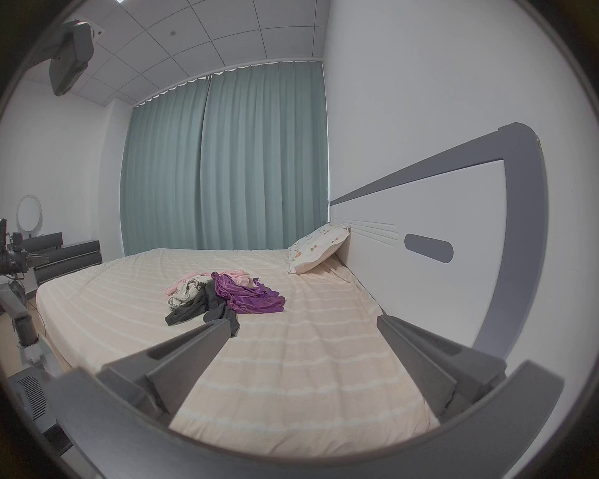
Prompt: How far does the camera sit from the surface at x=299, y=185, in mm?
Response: 1808mm.

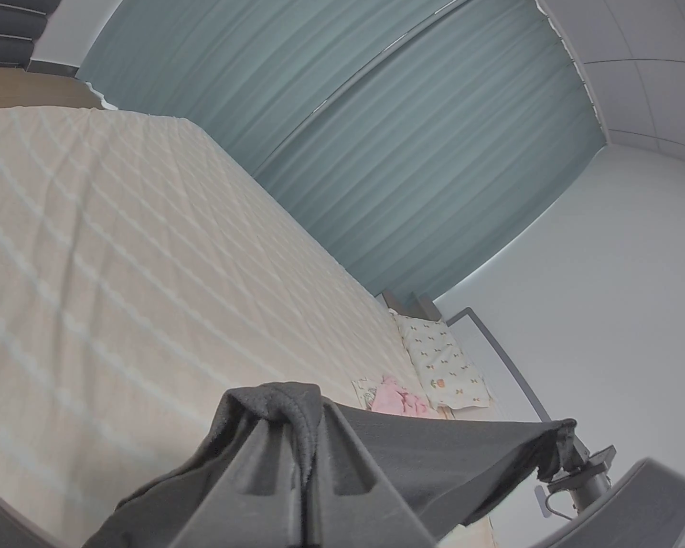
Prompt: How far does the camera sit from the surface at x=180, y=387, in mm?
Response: 270mm.

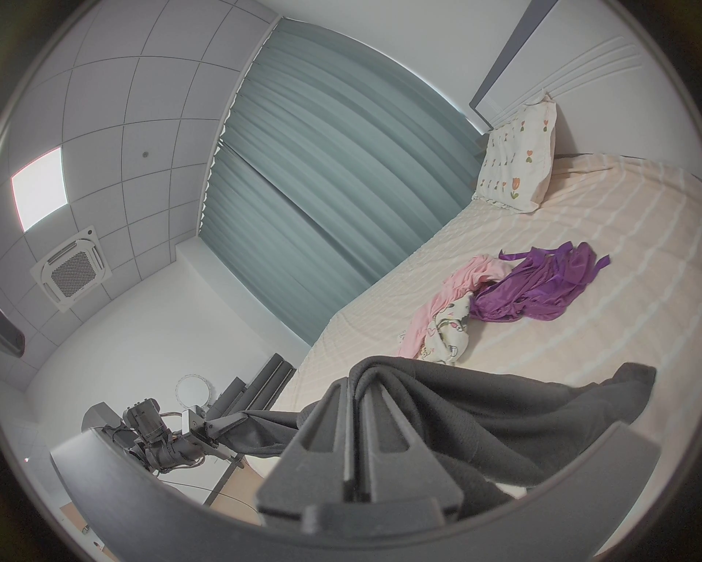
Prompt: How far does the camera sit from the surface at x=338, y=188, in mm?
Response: 1619mm.

